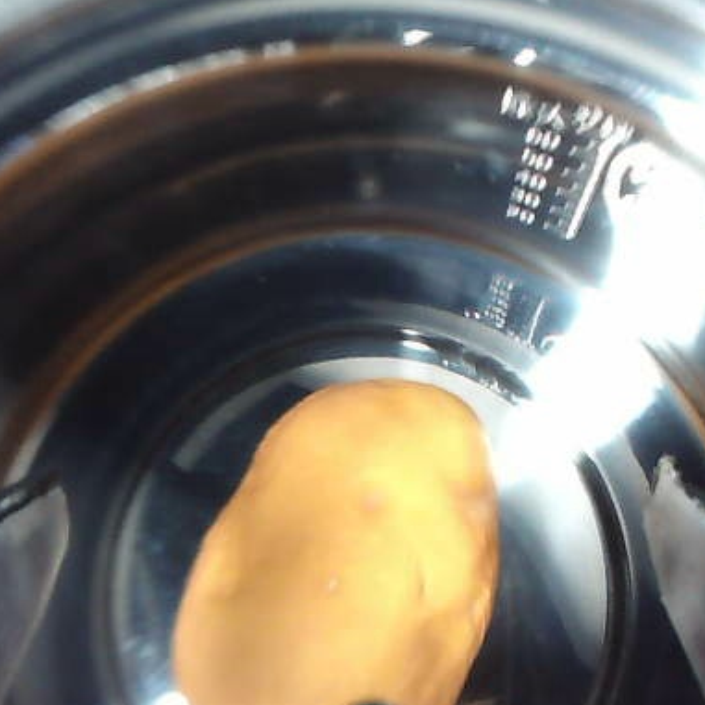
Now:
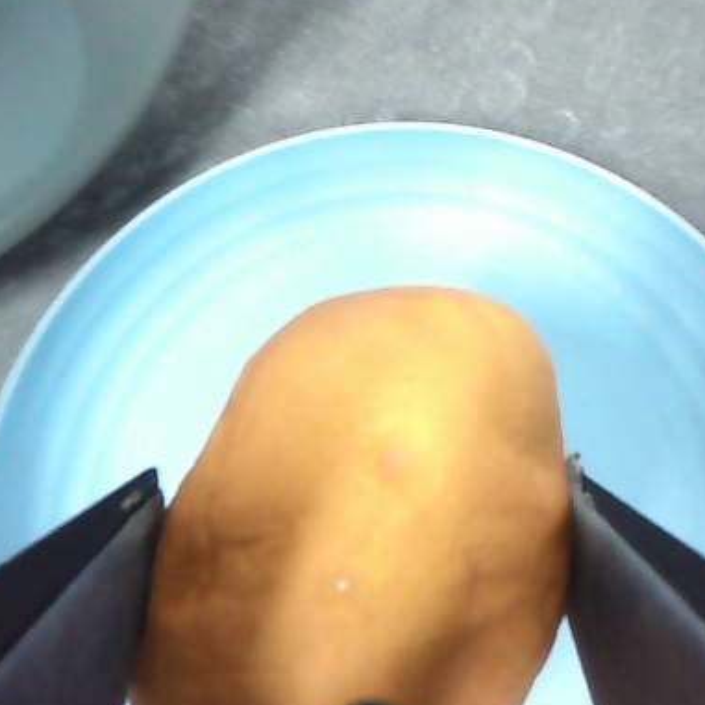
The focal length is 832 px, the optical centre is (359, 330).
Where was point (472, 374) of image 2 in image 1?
moved
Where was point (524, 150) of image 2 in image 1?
out of view
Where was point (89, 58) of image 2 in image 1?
out of view
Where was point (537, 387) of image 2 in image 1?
moved
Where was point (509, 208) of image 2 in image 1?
out of view
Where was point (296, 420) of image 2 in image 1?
moved
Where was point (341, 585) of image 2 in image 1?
moved
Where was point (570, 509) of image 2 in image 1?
on the gripper
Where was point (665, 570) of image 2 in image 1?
on the gripper
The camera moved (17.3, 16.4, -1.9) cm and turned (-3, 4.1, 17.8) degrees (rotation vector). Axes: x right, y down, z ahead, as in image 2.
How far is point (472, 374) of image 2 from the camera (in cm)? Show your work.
In image 1: it moved, so can't triangulate
Depth ≈ 11.2 cm
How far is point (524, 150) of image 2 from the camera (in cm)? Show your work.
In image 1: out of view, so can't triangulate
Depth ≈ 21.6 cm
